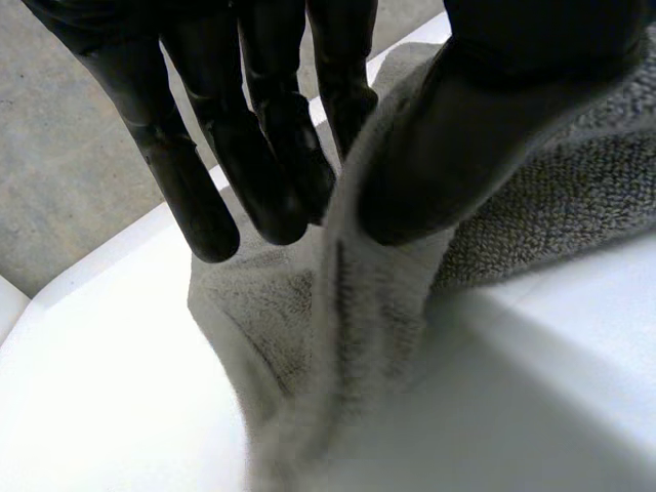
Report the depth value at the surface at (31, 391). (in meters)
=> 0.304 m
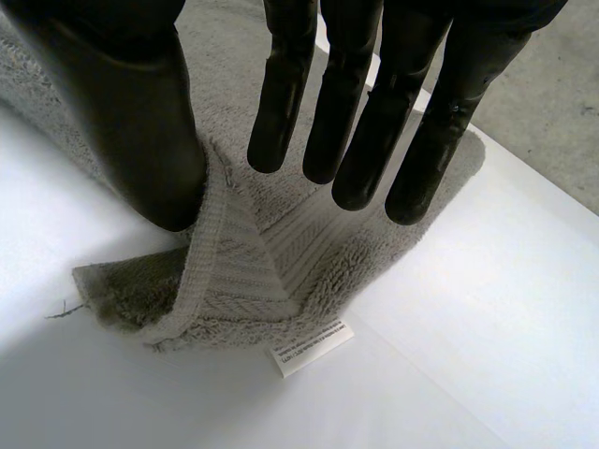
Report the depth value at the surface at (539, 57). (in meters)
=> 0.534 m
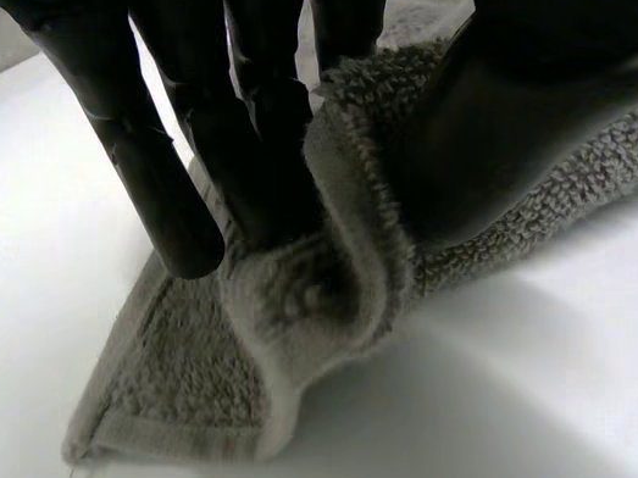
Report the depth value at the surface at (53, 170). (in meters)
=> 0.283 m
